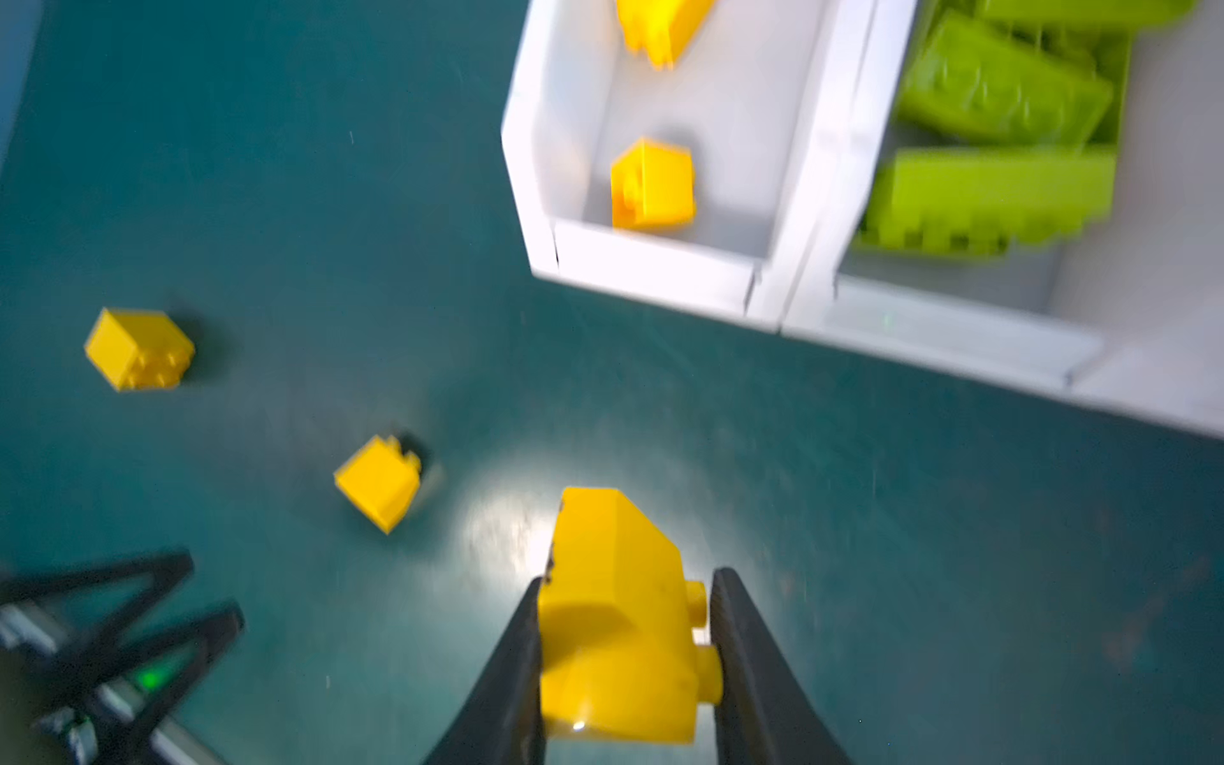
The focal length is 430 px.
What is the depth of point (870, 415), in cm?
20.6
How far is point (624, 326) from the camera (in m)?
0.233
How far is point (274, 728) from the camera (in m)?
0.287
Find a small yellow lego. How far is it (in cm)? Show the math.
Position in the image: (138, 349)
Opposite edges: (137, 389), (141, 311)
Size in pixels = sqrt((141 - 137)^2 + (389 - 311)^2) = 78 px
Real size ≈ 4.9 cm
Distance from the camera = focal length * real size / size in pixels = 430 * 4.9 / 78 = 27.0 cm
